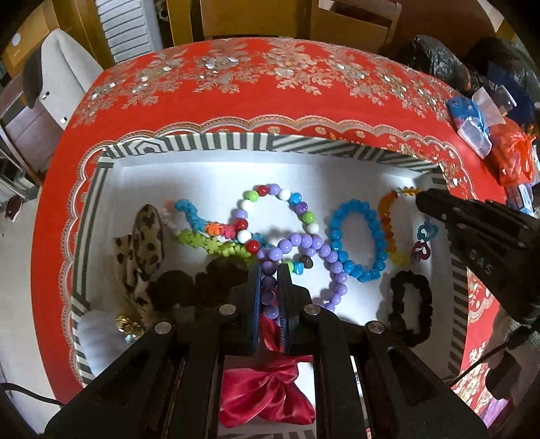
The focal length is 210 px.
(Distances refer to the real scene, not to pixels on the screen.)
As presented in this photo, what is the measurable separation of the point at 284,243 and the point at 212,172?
8.5 centimetres

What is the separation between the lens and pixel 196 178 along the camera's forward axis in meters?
0.164

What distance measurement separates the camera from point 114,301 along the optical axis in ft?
0.405

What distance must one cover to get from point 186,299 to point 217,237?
51 mm

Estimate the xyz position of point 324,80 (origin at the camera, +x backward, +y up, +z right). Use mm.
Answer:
(-236, 196, 80)

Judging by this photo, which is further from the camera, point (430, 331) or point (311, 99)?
point (311, 99)

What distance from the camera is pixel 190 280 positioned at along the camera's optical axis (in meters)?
0.126

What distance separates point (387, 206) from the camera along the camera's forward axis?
0.169m

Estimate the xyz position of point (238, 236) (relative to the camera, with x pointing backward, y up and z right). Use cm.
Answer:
(-14.0, -1.1, -2.0)

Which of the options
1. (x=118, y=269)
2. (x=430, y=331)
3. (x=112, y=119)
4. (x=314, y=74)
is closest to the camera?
(x=118, y=269)

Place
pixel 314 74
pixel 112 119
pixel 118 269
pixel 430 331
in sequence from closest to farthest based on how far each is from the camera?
pixel 118 269, pixel 430 331, pixel 112 119, pixel 314 74

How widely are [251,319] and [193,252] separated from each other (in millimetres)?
91

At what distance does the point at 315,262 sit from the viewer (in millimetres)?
152

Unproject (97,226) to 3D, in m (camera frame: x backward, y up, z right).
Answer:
(-0.130, -0.005, -0.140)

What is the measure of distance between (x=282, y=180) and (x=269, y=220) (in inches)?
1.42

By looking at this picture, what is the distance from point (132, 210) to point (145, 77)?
0.229 metres

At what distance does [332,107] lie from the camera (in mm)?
216

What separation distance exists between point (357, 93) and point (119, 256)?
0.329 meters

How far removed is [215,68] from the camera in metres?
0.228

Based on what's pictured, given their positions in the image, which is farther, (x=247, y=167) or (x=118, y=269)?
(x=247, y=167)

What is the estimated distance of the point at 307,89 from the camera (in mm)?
222

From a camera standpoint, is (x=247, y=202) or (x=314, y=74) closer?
(x=247, y=202)

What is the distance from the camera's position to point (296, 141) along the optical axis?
149 mm
